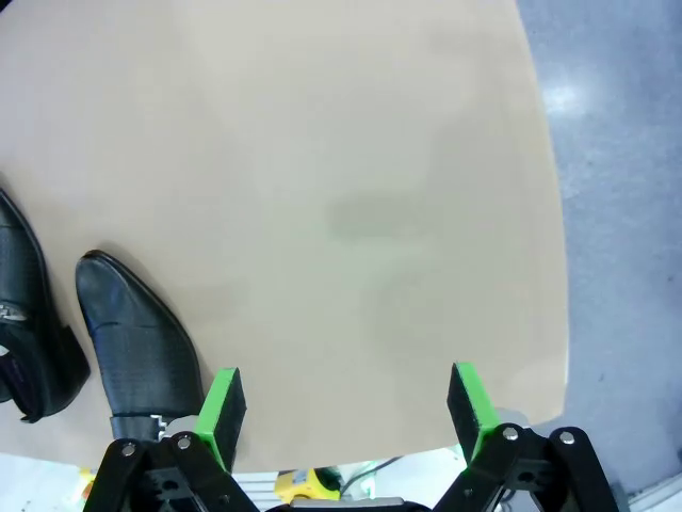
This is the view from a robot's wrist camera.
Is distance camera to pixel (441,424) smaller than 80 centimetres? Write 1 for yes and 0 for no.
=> 1
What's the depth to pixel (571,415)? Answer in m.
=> Close to 1.433 metres.
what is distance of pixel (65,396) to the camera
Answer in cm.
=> About 32.2 centimetres from the camera.
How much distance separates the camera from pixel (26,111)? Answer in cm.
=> Approximately 26.5 centimetres.
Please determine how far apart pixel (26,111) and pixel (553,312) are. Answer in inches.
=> My estimate is 20.7 inches.
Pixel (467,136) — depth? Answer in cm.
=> Close to 25.5 centimetres.
